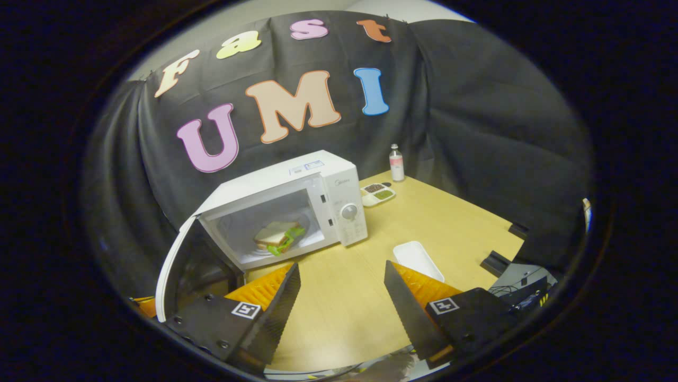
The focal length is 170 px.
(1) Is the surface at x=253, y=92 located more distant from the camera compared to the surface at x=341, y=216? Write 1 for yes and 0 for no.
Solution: 1
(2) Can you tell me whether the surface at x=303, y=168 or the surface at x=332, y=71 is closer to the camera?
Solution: the surface at x=303, y=168
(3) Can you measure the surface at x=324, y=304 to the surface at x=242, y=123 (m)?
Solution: about 0.745 m
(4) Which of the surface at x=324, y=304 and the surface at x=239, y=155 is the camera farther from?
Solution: the surface at x=239, y=155
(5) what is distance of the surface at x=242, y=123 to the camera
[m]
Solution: about 0.551 m
